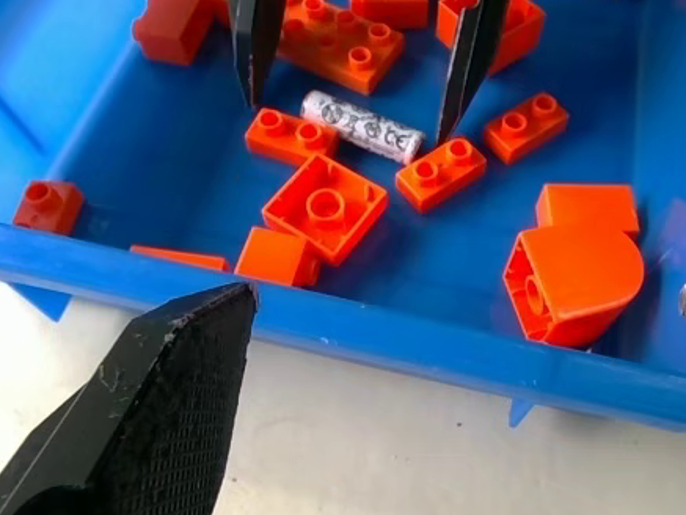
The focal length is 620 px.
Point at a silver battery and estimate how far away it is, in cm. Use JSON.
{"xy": [360, 127], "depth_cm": 21.3}
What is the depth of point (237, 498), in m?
0.170
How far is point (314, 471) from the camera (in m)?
0.175
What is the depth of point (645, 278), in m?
0.190
